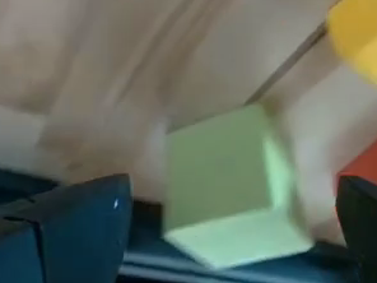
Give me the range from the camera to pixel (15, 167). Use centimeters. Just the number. 13.9
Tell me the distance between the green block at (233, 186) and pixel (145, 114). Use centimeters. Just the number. 3.3
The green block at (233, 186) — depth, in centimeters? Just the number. 10.6
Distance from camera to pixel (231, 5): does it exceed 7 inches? No
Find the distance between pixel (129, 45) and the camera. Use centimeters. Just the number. 9.7
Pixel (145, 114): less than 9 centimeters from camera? No
